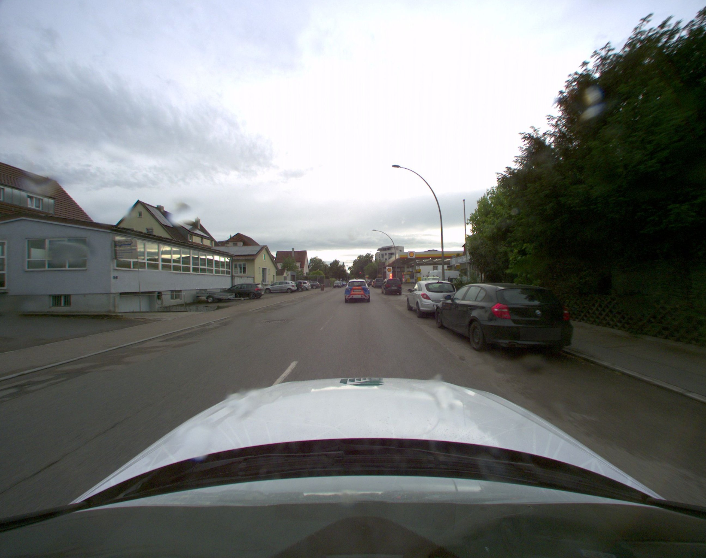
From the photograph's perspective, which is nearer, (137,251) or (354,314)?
(354,314)

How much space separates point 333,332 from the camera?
7.55 metres

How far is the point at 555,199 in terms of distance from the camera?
6131 millimetres

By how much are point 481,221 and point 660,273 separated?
871 cm

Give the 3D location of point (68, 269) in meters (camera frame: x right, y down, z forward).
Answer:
(-15.80, -0.41, 14.43)

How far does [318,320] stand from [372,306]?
5.36 m

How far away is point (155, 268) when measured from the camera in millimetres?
18042

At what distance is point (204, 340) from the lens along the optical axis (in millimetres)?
7209

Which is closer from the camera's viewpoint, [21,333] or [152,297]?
[21,333]

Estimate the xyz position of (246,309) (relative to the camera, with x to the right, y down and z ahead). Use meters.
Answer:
(-6.73, 1.89, 15.87)

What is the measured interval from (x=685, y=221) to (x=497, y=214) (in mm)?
8922

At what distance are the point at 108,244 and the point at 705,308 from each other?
22.3m

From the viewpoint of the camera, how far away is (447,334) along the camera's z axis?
23.2 ft

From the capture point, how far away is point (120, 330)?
29.7ft

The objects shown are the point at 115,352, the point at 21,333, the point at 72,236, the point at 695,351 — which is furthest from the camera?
the point at 72,236

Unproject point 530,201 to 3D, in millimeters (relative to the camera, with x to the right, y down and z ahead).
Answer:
(4197, -1821, 6434)

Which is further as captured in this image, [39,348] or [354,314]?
[354,314]

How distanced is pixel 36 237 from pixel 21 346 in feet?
41.2

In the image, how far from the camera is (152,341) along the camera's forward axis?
25.3 feet

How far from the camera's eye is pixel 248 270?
110 feet

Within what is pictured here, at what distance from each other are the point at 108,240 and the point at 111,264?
50.2 inches

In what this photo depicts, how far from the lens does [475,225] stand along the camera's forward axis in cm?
1455

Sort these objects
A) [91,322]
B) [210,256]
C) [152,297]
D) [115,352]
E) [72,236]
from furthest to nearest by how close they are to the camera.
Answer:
[210,256], [152,297], [72,236], [91,322], [115,352]
